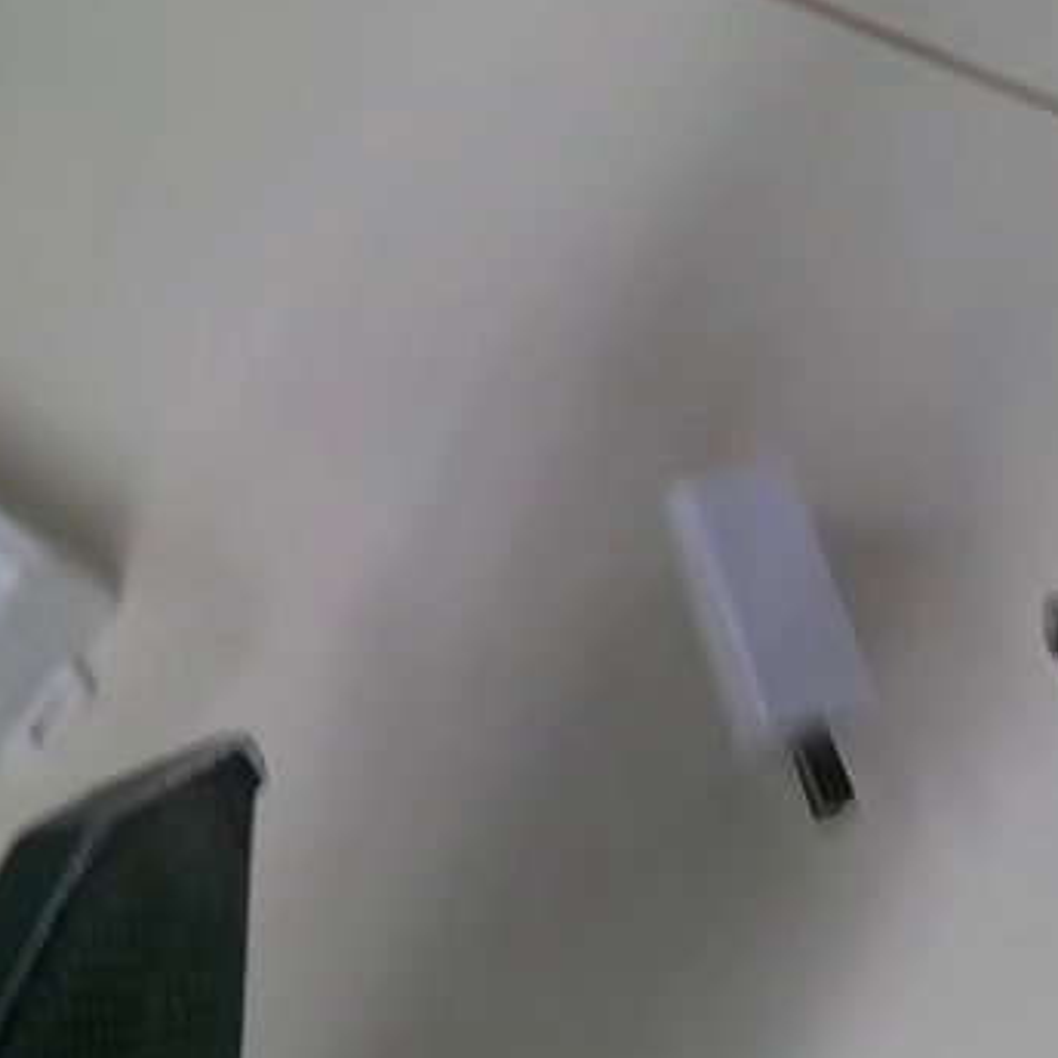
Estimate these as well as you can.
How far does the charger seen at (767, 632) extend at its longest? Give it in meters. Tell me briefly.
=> around 0.069 m
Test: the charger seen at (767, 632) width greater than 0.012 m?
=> Yes
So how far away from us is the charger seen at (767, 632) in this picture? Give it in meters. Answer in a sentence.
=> I'd estimate 0.223 m.
